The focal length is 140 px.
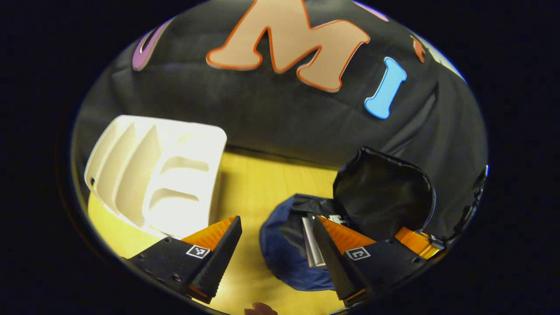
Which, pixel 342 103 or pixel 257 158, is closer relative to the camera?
pixel 342 103

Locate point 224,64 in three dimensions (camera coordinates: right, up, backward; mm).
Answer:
(-107, 209, -194)

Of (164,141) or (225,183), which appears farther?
(225,183)

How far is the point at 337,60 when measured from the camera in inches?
8.92

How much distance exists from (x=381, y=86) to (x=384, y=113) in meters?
0.14

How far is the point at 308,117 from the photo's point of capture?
14.34 inches

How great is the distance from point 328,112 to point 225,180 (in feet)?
1.24

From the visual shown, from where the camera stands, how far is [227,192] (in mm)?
366

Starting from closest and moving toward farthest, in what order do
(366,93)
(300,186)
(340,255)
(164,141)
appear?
1. (340,255)
2. (164,141)
3. (366,93)
4. (300,186)

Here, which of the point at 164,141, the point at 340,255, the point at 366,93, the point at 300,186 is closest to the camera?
the point at 340,255

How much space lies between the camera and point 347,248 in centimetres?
7.1

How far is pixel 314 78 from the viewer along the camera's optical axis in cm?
26.5

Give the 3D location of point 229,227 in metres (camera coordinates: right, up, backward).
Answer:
(-0.047, -0.072, -0.110)

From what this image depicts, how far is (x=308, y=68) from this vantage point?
0.797ft

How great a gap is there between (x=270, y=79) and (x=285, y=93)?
0.06 metres

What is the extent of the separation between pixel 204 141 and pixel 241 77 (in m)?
0.17

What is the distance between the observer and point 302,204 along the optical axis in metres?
0.33

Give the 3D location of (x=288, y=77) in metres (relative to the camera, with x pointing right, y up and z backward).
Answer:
(0.018, 0.202, -0.256)

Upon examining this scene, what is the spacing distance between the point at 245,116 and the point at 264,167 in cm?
22.7

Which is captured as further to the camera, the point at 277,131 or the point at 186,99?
the point at 277,131

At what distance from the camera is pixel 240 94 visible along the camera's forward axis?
0.27 metres

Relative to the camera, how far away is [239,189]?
0.39 metres

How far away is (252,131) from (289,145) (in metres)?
0.14
